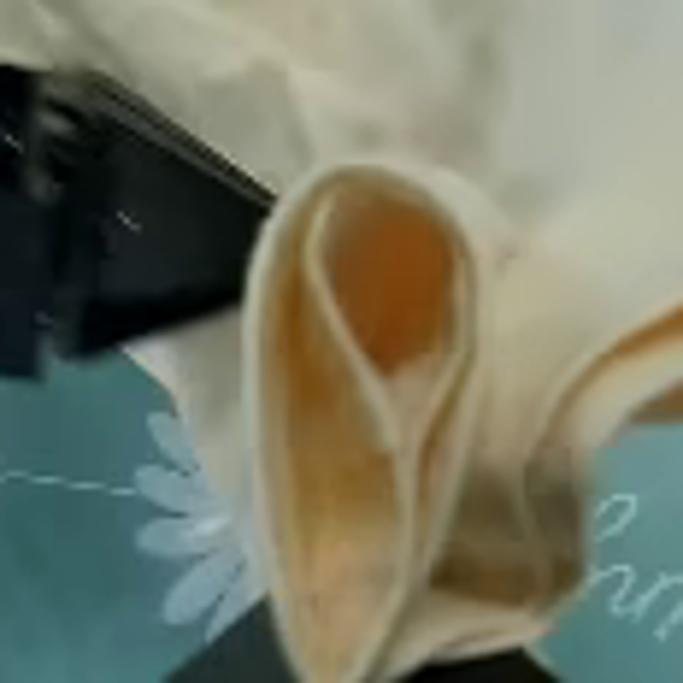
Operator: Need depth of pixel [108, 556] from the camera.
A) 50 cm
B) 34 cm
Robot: A) 50 cm
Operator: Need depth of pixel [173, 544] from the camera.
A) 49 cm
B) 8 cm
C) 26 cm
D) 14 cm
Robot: A) 49 cm
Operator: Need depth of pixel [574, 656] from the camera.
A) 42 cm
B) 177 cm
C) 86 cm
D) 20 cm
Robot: A) 42 cm
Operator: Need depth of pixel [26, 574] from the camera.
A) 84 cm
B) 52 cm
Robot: B) 52 cm
